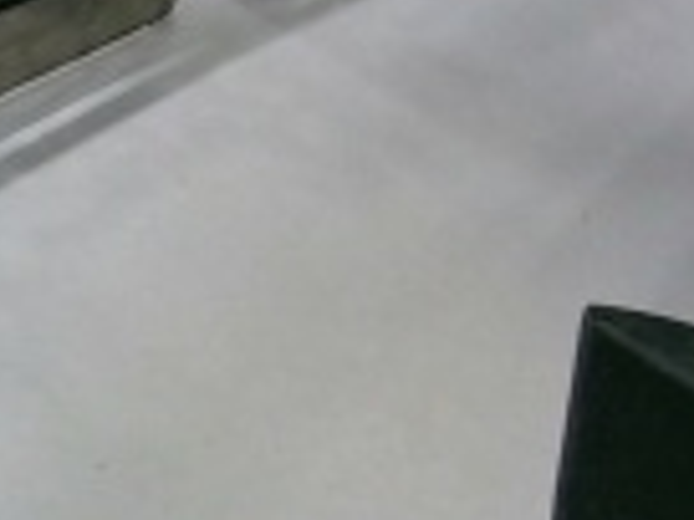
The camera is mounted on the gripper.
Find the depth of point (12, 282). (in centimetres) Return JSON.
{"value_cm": 23.3}
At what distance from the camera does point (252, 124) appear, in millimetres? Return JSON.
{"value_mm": 311}
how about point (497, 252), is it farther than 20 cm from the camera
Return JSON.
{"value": true}
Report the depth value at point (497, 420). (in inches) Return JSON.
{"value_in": 10.3}
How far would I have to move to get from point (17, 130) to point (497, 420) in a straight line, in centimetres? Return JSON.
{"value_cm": 13.3}
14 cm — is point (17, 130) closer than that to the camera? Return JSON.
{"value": false}
